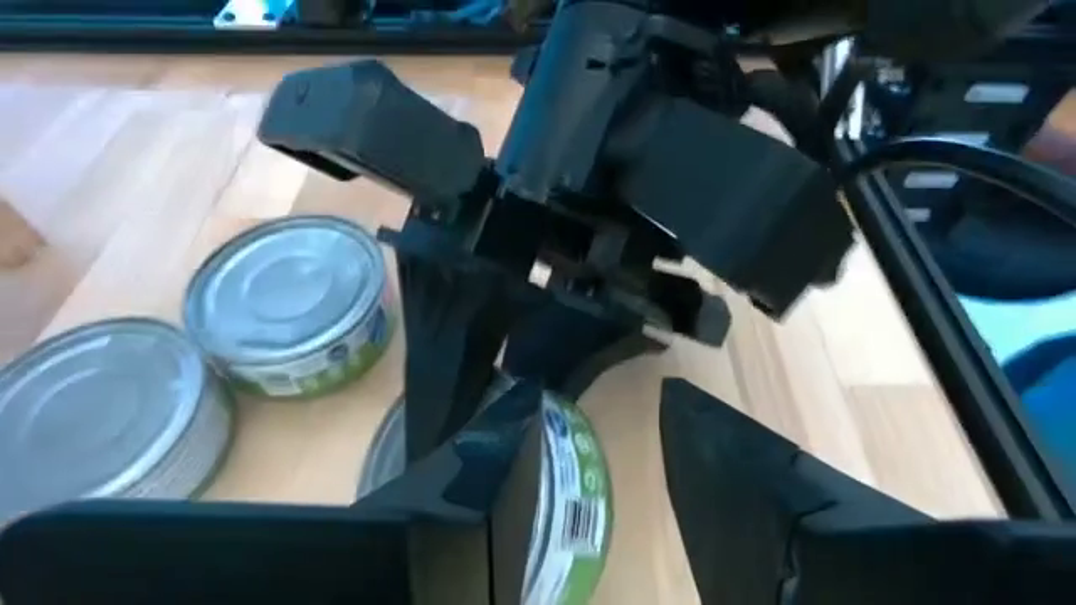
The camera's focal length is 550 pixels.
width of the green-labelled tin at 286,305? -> about 0.083 meters
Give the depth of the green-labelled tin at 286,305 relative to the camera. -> about 0.229 meters
